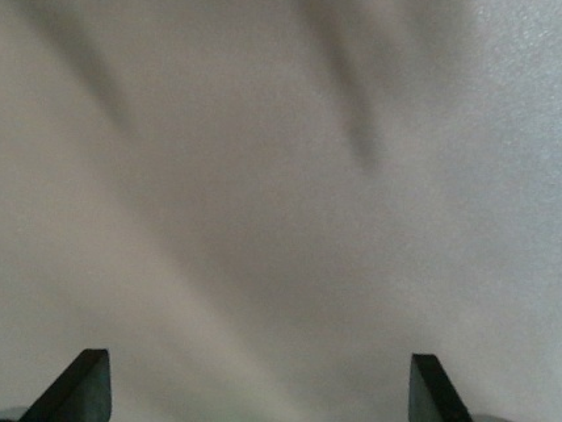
**Question:** From the camera's point of view, is the spot at pixel 483,237 or the spot at pixel 173,380 farther away?
**Answer:** the spot at pixel 173,380

**Question:** Is the spot at pixel 129,337 farther from the camera than the spot at pixel 288,212, or is it the other way around?
**Answer:** the spot at pixel 129,337

**Question:** What depth would a depth sensor at the camera report for the spot at pixel 172,195 (millimetres)?
**Answer:** 224 millimetres

**Question:** Say whether the spot at pixel 152,371 is located less than 150 millimetres from the camera that shot this.
**Answer:** nope

**Question:** Could you estimate how far the spot at pixel 248,162 is from the camera (millimetres)?
**Answer:** 203 millimetres

